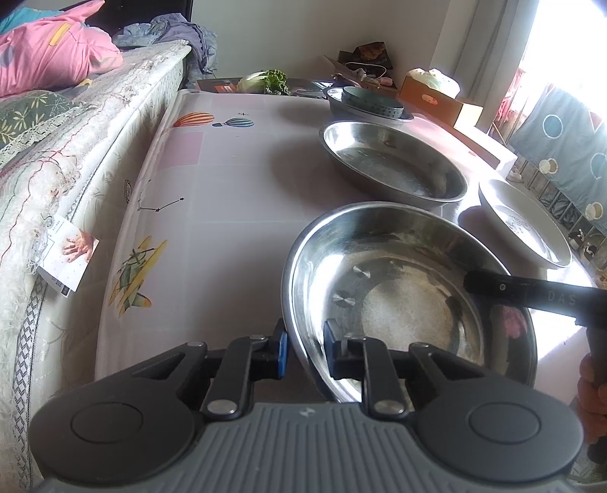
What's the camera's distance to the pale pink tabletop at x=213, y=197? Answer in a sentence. I'd say 9.8 inches.
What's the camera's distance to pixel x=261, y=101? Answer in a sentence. I'd say 18.4 inches.
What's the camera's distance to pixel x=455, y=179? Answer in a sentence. I'd say 12.6 inches.
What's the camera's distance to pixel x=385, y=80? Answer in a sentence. I'd say 54.8 inches.
